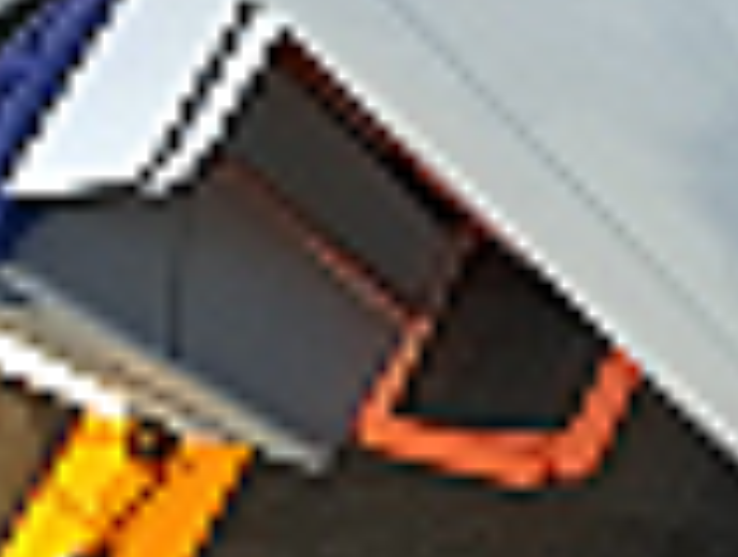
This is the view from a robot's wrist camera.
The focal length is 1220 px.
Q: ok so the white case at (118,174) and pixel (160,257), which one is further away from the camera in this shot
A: Pixel (160,257).
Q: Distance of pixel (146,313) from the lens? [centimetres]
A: 152.9 cm.
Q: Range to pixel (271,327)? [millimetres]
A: 1611 mm.
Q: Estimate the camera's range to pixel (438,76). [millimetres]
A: 675 mm.
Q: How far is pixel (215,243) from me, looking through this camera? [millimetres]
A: 1560 mm.
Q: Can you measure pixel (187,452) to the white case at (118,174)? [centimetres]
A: 96.8 cm.
